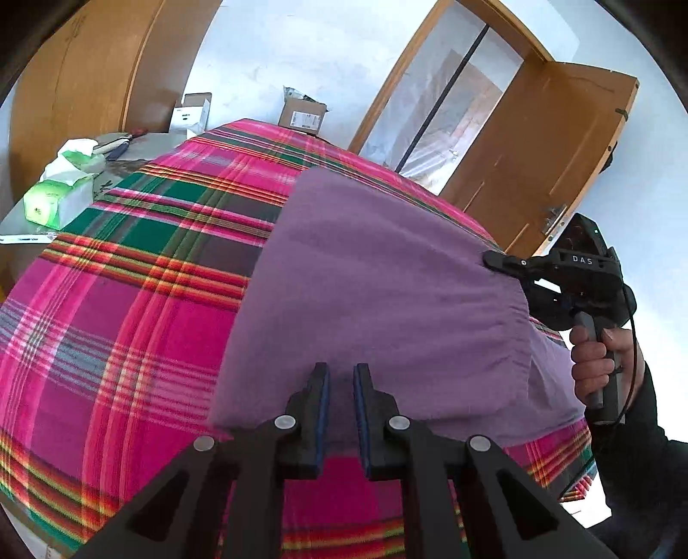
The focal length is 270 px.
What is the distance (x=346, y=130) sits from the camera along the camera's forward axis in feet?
3.835

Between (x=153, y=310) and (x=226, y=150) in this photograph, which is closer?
(x=153, y=310)

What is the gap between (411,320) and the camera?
176 millimetres

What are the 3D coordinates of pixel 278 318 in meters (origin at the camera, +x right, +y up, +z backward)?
(-0.034, -0.009, -0.140)

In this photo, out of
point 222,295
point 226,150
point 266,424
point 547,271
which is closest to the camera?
point 266,424

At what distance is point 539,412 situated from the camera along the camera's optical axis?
0.611 ft

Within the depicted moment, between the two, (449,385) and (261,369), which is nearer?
(261,369)

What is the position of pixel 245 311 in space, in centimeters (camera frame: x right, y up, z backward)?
(-5.1, -0.5, -13.5)

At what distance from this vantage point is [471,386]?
6.18 inches

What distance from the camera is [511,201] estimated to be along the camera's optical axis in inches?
42.99

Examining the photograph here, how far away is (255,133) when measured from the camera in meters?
0.418

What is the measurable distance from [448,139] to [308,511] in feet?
6.650

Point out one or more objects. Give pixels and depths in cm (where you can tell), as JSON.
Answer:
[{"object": "open wooden door", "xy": [537, 151], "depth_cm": 91.8}, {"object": "green tissue box", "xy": [56, 202]}, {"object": "purple garment", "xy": [379, 284]}]

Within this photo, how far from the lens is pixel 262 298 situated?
14.3 centimetres

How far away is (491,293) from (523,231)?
3.687ft

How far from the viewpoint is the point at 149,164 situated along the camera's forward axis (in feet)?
0.687

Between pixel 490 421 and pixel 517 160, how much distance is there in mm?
1540

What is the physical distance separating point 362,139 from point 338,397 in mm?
1422
